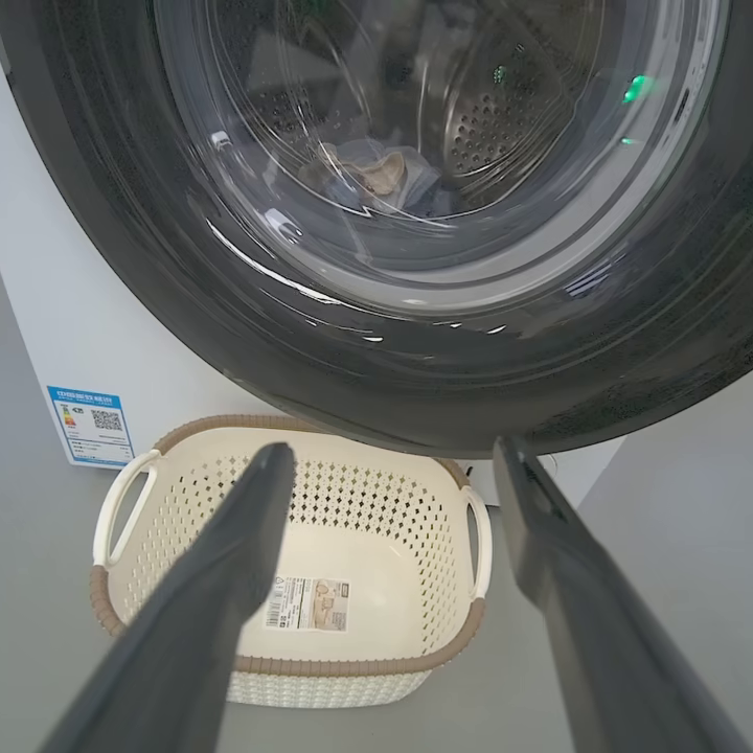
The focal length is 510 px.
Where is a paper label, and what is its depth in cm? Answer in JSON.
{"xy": [310, 599], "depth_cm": 48.1}
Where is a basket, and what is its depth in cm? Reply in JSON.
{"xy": [374, 573], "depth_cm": 51.4}
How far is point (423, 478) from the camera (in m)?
0.498
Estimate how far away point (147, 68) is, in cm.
30.4
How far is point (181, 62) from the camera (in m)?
0.315
